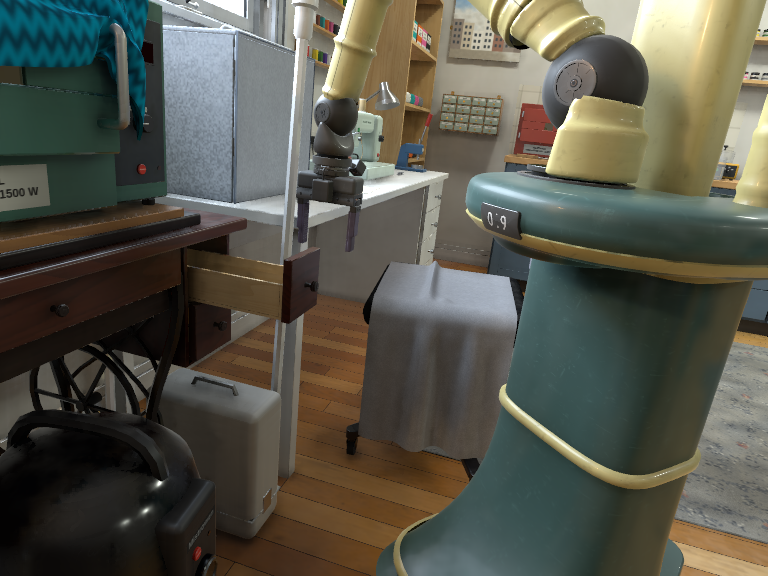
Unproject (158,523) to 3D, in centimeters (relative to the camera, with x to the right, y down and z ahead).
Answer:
(-30.8, 32.2, 68.9)

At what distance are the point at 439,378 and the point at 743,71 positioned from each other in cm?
98.2

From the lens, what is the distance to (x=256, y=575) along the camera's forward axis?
112.1 cm

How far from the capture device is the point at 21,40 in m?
0.545

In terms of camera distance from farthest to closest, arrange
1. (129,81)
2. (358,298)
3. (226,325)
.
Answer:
(358,298) → (226,325) → (129,81)

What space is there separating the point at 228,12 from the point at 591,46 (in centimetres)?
176.7

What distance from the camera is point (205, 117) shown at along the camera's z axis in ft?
4.052

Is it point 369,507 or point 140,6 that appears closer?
point 140,6

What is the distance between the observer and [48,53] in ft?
1.886

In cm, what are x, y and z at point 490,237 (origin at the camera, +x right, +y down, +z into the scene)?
(83.2, -39.4, 394.4)

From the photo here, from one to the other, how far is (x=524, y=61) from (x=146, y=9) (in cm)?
329.1

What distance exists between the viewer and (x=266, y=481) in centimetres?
121.4

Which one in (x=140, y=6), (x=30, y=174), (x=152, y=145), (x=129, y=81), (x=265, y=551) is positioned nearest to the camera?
(x=30, y=174)

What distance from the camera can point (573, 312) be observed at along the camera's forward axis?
712mm

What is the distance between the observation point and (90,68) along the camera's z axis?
668mm

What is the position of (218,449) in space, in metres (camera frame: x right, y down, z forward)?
(-0.376, 0.367, 1.149)

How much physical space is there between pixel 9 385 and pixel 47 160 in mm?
876

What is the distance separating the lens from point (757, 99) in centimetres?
322.6

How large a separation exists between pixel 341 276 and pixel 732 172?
2447 millimetres

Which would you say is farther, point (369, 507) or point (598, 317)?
point (369, 507)

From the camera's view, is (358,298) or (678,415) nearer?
(678,415)

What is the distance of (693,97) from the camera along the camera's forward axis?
608 millimetres

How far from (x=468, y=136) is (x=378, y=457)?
9.372 ft
